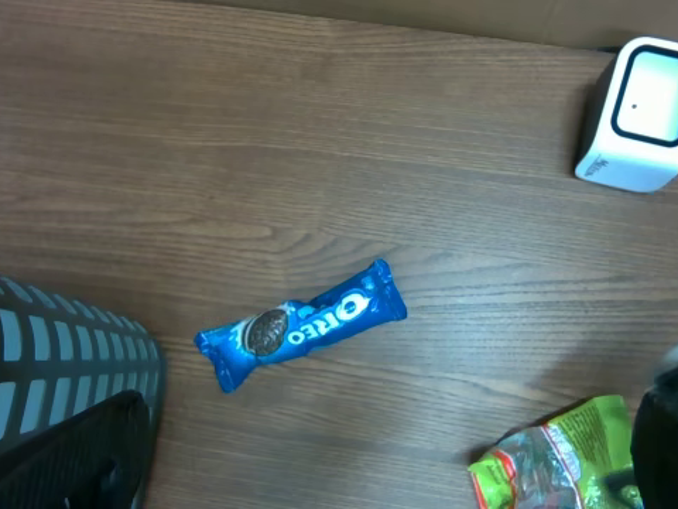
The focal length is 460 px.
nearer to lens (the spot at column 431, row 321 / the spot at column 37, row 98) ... the spot at column 431, row 321
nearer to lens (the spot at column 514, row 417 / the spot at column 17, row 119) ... the spot at column 514, row 417
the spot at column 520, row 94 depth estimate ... 486 mm
